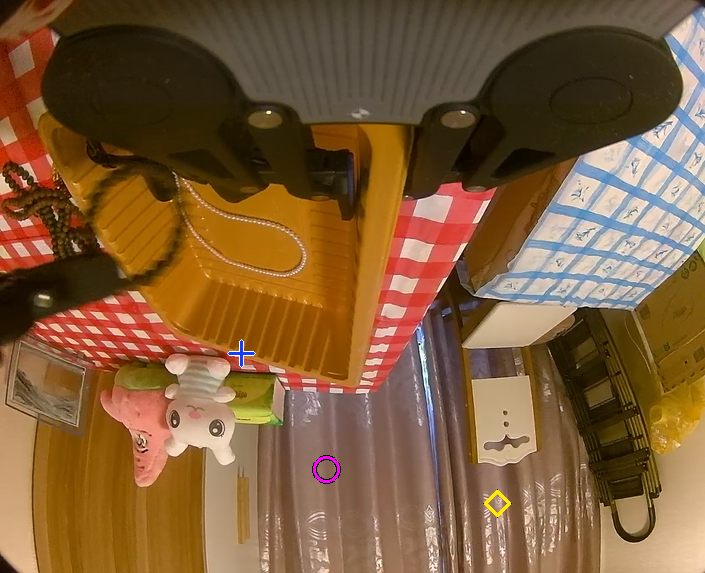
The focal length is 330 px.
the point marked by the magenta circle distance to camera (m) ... 1.336
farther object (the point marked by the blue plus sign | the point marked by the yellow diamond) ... point marked by the yellow diamond
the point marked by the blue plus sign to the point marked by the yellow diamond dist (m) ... 1.618
